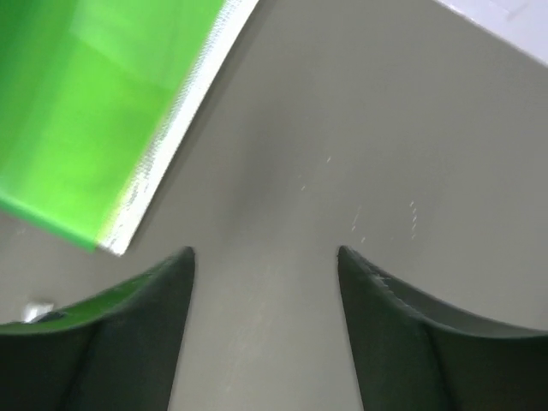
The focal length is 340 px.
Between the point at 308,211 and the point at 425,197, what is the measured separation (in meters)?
0.096

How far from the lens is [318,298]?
0.257 meters

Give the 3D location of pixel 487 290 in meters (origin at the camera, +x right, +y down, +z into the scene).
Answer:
(0.180, 0.069, 0.279)

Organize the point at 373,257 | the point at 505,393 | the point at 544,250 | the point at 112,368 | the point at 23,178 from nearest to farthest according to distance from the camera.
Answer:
1. the point at 505,393
2. the point at 112,368
3. the point at 23,178
4. the point at 373,257
5. the point at 544,250

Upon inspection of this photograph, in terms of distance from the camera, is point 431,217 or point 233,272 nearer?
point 233,272

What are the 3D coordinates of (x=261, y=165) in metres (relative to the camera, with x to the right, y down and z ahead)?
(-0.009, -0.031, 0.243)

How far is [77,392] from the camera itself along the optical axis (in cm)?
6.2

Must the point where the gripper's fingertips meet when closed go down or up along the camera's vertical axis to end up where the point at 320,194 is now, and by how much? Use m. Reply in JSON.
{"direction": "up", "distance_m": 0.030}

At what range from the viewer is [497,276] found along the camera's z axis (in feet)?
0.918

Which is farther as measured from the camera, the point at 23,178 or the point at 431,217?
the point at 431,217

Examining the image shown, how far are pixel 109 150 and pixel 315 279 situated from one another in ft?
0.568

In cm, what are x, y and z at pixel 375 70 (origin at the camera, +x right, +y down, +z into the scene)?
(7.6, -10.3, 24.9)

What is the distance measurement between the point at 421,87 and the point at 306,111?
0.093 m

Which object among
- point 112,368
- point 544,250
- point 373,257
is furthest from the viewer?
point 544,250

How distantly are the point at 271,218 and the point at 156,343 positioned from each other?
156 millimetres

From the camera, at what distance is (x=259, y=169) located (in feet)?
0.796

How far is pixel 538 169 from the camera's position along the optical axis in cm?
27.7

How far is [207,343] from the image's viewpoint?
0.810 ft

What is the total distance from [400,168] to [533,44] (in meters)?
0.140

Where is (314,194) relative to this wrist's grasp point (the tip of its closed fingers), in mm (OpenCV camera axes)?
(34, -30, 101)

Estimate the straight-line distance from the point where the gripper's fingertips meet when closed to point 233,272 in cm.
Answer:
10.4

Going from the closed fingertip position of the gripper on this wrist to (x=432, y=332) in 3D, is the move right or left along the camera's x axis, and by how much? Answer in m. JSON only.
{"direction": "right", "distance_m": 0.033}

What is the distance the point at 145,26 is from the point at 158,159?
89 millimetres

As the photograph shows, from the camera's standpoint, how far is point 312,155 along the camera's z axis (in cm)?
24.7

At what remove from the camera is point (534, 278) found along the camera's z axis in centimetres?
28.5

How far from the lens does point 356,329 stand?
116 mm

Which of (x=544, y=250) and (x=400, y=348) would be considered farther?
(x=544, y=250)
